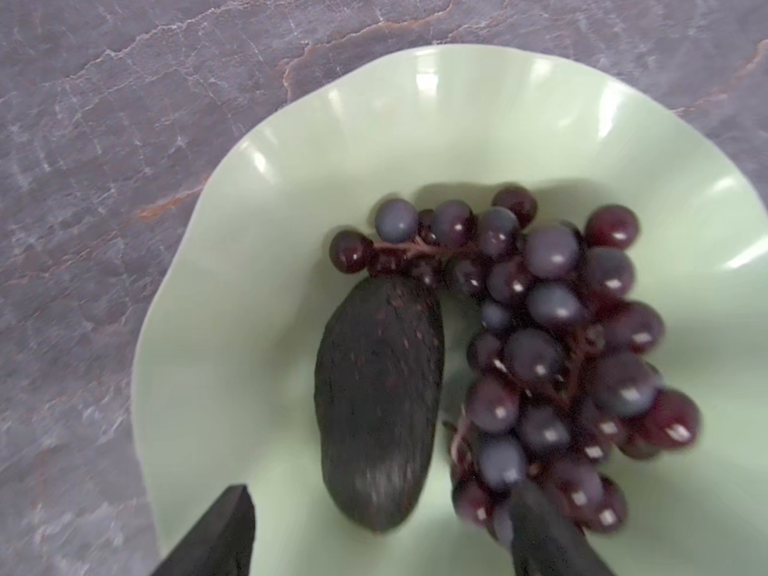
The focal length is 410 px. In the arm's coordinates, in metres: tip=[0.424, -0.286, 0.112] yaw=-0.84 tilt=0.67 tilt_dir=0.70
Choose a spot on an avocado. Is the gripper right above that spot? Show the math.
Avocado: at (379, 353)
Going straight down, the gripper lands at: (364, 467)
Offset right in the image ≈ 0.005 m
Offset up in the image ≈ 0.036 m
Image right, in the arm's axes = (cos(yaw), sin(yaw)) = (cos(-0.84), sin(-0.84)) = (0.667, -0.745)
Image up, in the arm's axes = (-sin(yaw), cos(yaw)) = (0.745, 0.667)
Move = offset right × image right + offset up × image up = 0.005 × (0.667, -0.745) + 0.036 × (0.745, 0.667) = (0.030, 0.020) m
New position = tip + move = (0.424, -0.286) + (0.030, 0.020) = (0.454, -0.266) m
Distance to move = √(0.030² + 0.020²) = 0.036 m
Lined up (within 0.02 m)? 0.036 ≥ 0.02, so no
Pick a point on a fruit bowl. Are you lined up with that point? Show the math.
Fruit bowl: at (444, 122)
Going straight down, the gripper lands at: (364, 467)
Offset right in the image ≈ 0.031 m
Offset up in the image ≈ 0.119 m
Image right, in the arm's axes = (cos(yaw), sin(yaw)) = (cos(-0.84), sin(-0.84)) = (0.667, -0.745)
Image up, in the arm's axes = (-sin(yaw), cos(yaw)) = (0.745, 0.667)
Move = offset right × image right + offset up × image up = 0.031 × (0.667, -0.745) + 0.119 × (0.745, 0.667) = (0.109, 0.056) m
New position = tip + move = (0.424, -0.286) + (0.109, 0.056) = (0.533, -0.230) m
Distance to move = √(0.109² + 0.056²) = 0.123 m
Lined up (within 0.02 m)? 0.123 ≥ 0.02, so no
